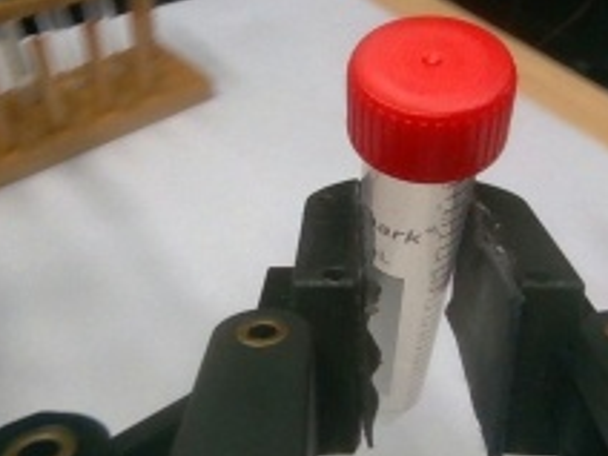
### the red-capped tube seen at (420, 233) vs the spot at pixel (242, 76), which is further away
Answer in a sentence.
Looking at the red-capped tube seen at (420, 233) and the spot at pixel (242, 76), the one further back is the spot at pixel (242, 76).

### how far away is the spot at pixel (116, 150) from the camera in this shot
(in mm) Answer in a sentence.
The camera sees the spot at pixel (116, 150) at a depth of 390 mm.

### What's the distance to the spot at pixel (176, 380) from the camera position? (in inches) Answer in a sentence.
The spot at pixel (176, 380) appears at a camera distance of 11.0 in.

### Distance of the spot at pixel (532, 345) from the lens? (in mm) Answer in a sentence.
The spot at pixel (532, 345) is at a depth of 73 mm.

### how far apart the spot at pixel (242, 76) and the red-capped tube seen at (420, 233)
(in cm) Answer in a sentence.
The real-world distance between the spot at pixel (242, 76) and the red-capped tube seen at (420, 233) is approximately 39.9 cm.

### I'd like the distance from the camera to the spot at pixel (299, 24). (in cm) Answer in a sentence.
The estimated depth of the spot at pixel (299, 24) from the camera is 51.6 cm.

